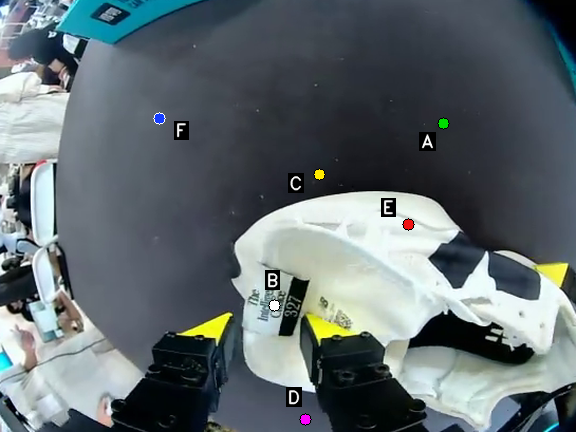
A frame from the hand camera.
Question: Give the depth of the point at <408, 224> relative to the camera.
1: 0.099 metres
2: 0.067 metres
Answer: 1: 0.099 metres

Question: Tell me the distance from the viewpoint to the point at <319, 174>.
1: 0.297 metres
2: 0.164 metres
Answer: 2: 0.164 metres

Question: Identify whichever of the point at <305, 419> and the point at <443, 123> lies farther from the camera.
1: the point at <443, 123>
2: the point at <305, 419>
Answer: 2: the point at <305, 419>

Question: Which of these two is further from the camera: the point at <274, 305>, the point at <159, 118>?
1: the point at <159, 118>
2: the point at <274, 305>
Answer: 1: the point at <159, 118>

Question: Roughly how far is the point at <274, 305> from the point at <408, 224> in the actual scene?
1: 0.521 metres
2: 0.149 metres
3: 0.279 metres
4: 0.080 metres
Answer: 4: 0.080 metres

